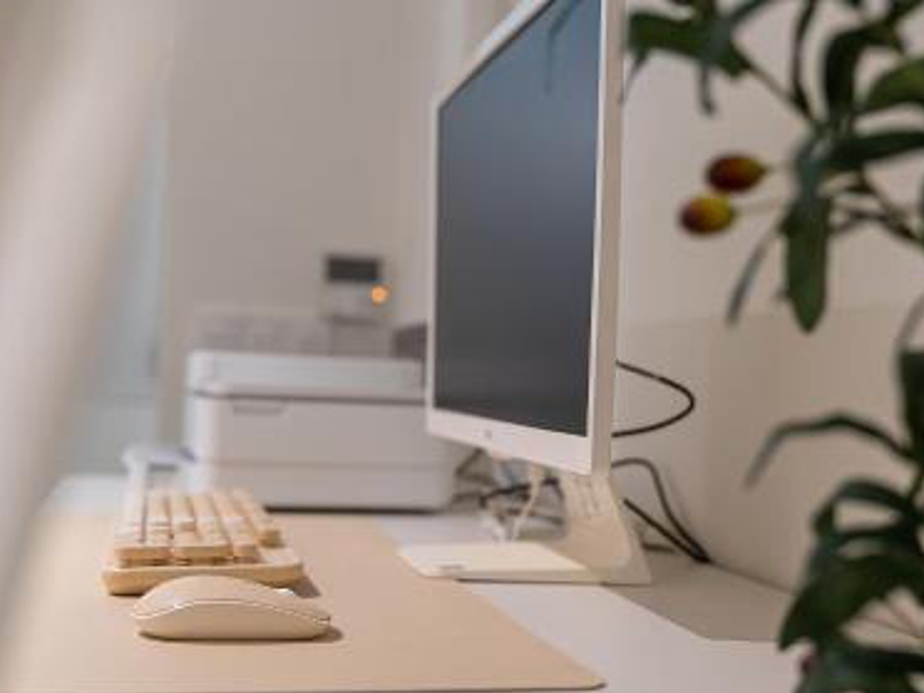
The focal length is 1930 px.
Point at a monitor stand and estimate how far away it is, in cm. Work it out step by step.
Pixel: (550, 557)
Edges: (413, 567), (634, 532)
Size in the image = √((634 − 413)² + (567 − 532)²) = 224 px
Real size ≈ 18.1 cm
Distance from the camera = focal length × real size / size in the image = 1930 × 18.1 / 224 = 156.0 cm
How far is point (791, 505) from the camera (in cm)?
156.3
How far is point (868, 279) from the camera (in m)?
1.45
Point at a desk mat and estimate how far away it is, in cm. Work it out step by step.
Pixel: (341, 661)
Edges: (8, 622), (599, 681)
Size in the image = √((599 − 8)² + (681 − 622)²) = 594 px
Real size ≈ 38.4 cm
Distance from the camera = focal length × real size / size in the image = 1930 × 38.4 / 594 = 124.8 cm
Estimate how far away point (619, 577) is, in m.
1.52
